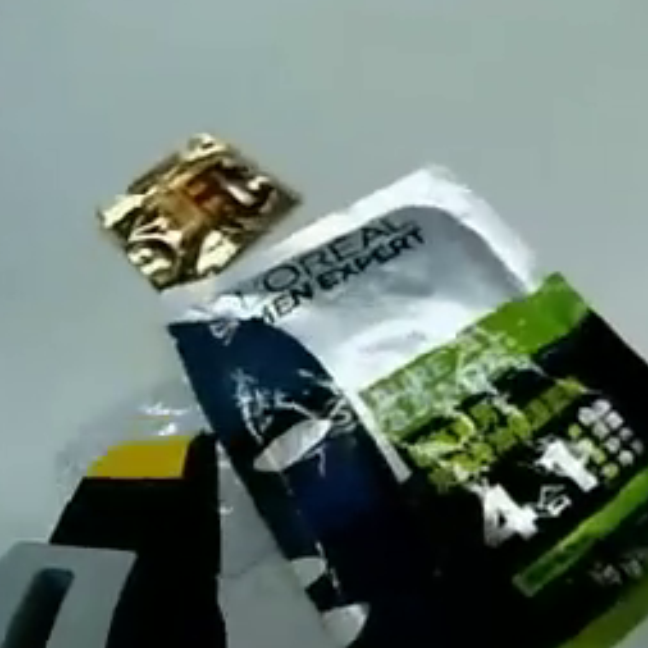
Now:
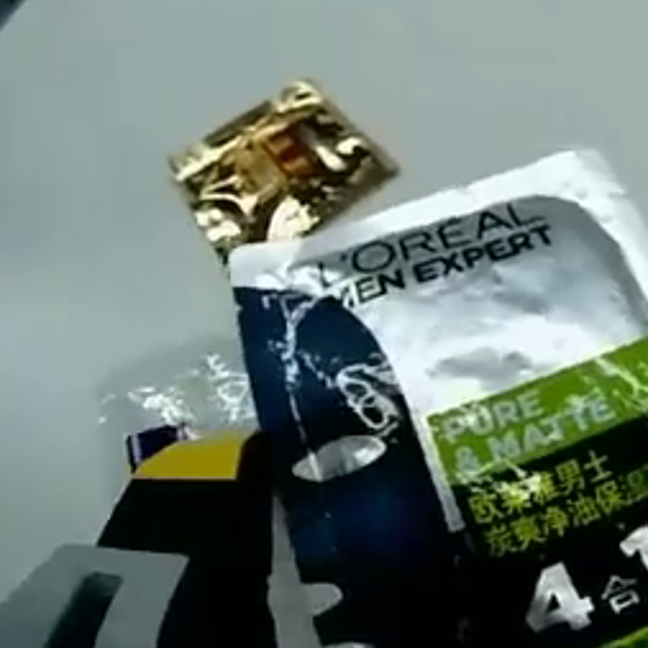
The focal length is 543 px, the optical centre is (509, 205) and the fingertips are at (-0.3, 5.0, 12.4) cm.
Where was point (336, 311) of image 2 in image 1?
[260, 327]
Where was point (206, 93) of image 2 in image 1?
[118, 149]
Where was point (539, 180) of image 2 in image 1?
[404, 194]
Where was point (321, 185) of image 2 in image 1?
[237, 218]
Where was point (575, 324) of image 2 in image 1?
[458, 299]
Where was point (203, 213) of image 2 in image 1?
[135, 253]
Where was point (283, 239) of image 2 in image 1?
[203, 275]
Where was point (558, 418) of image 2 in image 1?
[462, 372]
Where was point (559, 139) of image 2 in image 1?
[421, 159]
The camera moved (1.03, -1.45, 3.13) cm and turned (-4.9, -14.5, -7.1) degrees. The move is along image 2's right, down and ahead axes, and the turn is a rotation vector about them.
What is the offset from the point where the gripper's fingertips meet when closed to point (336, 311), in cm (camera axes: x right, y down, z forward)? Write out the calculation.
Same point in image 1: (260, 327)
Lens distortion: too large to triangulate
Estimated depth ≈ 13.8 cm
Right of the camera ≈ -4.6 cm
Down from the camera ≈ 2.8 cm
From the fingertips = (right, down, depth) - fingertips = (-4.6, 2.8, 13.8) - (-0.3, 5.0, 12.4) = (-4.3, -2.2, 1.4) cm
If I closed now, would that point be between the fingertips? no
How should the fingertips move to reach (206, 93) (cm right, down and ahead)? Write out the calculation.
Same point in image 1: (118, 149)
Lens distortion: too large to triangulate
Estimated depth ≈ 19.8 cm
Right of the camera ≈ -12.7 cm
Down from the camera ≈ -4.7 cm
From the fingertips = (right, down, depth) - fingertips = (-12.7, -4.7, 19.8) - (-0.3, 5.0, 12.4) = (-12.4, -9.7, 7.4) cm
If I closed now, would that point be between the fingertips? no
